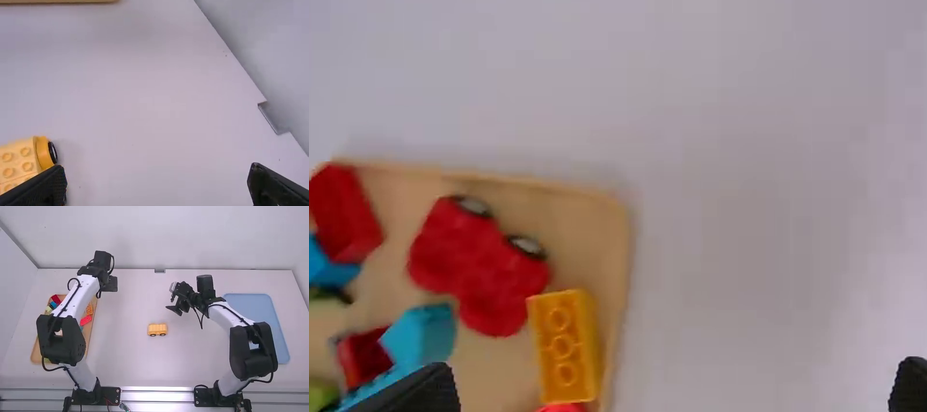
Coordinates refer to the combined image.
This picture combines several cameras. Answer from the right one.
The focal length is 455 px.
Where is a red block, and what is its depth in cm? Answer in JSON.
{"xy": [343, 211], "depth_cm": 31.6}
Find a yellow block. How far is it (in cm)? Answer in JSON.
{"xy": [565, 345], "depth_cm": 26.8}
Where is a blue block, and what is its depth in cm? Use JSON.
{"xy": [320, 262], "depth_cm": 31.1}
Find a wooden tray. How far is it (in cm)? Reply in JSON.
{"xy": [612, 276], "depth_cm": 28.1}
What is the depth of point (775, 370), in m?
0.26
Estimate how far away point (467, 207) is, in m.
0.28
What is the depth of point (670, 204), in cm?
27.8
